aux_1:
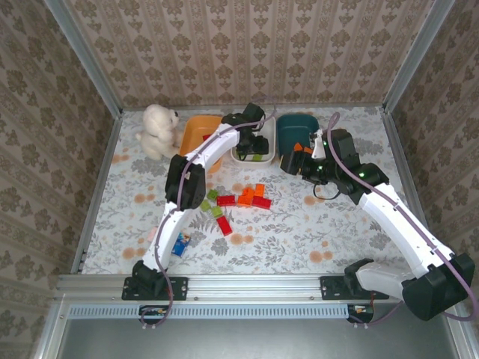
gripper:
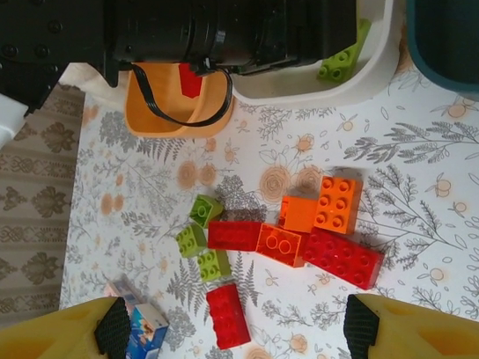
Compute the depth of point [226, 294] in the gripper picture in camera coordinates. about 0.380 m
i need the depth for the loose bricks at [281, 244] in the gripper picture about 0.337 m
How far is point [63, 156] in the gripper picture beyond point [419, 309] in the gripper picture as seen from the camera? about 0.676 m
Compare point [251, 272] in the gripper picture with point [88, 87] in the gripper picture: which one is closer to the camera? point [251, 272] in the gripper picture
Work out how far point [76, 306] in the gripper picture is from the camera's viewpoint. about 0.081 m
